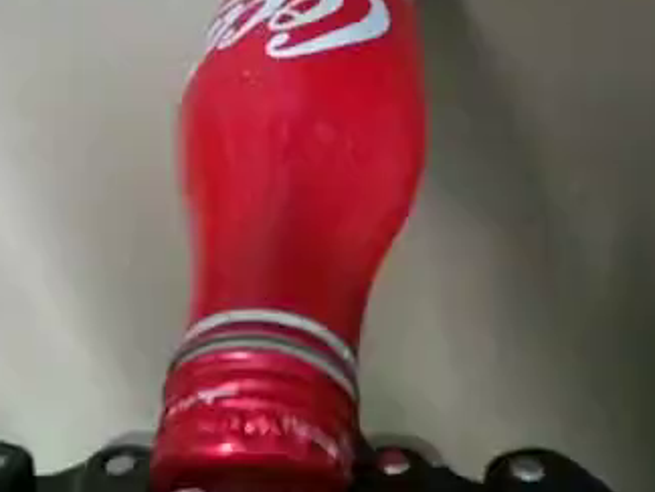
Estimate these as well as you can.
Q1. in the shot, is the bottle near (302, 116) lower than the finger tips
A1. no

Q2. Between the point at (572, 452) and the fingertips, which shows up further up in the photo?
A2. the fingertips

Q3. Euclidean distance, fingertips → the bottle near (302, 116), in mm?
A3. 59

